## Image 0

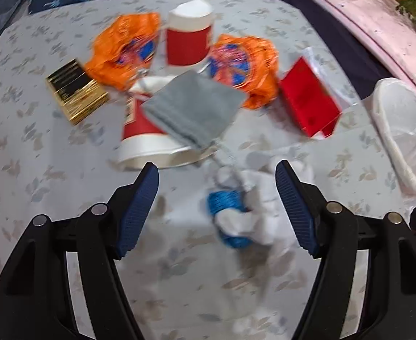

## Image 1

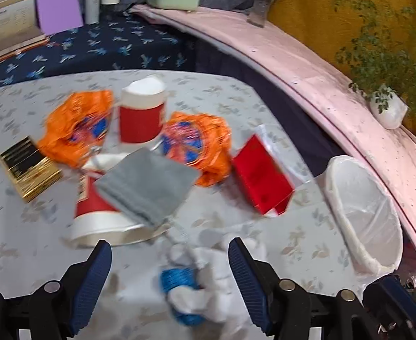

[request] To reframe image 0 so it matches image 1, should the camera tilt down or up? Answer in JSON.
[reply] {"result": "up"}
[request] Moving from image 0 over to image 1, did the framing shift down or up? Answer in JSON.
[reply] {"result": "up"}
